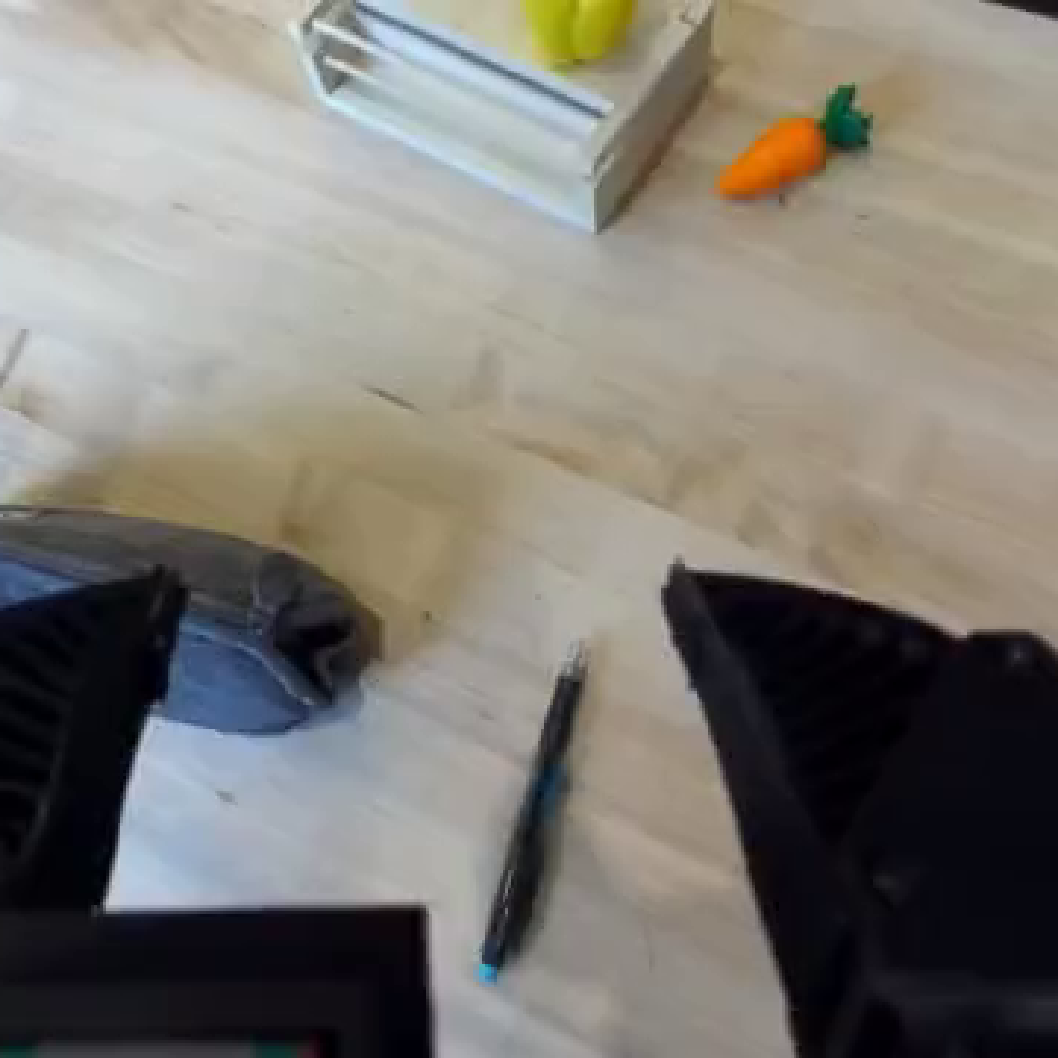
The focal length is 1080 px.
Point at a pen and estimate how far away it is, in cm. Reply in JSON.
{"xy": [515, 894], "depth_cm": 46.8}
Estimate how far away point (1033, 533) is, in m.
0.49
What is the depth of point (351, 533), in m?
0.54
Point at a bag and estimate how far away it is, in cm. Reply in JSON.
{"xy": [274, 650], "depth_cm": 45.1}
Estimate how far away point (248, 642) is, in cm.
44.4
